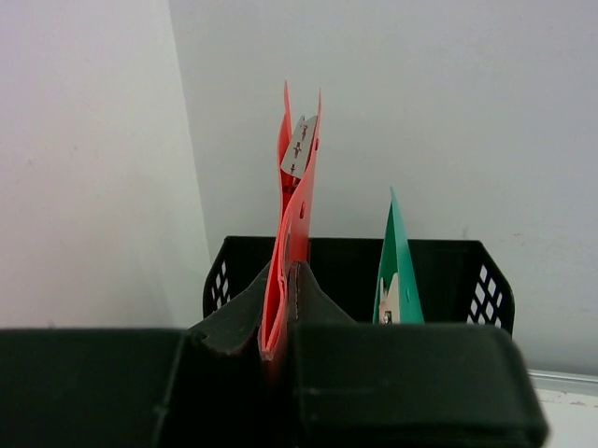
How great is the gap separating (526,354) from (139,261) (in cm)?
56.6

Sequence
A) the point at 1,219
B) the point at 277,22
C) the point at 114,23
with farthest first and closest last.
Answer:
1. the point at 277,22
2. the point at 114,23
3. the point at 1,219

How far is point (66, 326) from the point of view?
0.303m

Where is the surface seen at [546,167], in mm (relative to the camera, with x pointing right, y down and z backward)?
(293, -74, -433)

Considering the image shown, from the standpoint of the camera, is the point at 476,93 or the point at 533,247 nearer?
the point at 476,93

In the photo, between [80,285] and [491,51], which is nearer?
[80,285]

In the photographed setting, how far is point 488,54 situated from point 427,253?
0.231 metres

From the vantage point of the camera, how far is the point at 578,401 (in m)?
0.489

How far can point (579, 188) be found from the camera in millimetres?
436

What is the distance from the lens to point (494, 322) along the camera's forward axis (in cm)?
31.3

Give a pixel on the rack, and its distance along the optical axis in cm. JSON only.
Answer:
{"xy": [448, 271], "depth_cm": 36.6}

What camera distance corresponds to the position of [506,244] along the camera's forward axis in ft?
1.591

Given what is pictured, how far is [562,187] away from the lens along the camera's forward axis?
1.440 ft

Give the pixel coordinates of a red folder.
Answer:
(297,210)

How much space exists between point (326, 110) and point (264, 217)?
17.6cm

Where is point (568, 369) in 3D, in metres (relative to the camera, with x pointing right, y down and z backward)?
(0.405, 0.212, -0.546)

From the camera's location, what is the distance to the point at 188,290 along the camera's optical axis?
0.517 m

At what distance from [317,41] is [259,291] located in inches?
15.58

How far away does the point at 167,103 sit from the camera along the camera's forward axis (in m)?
0.444
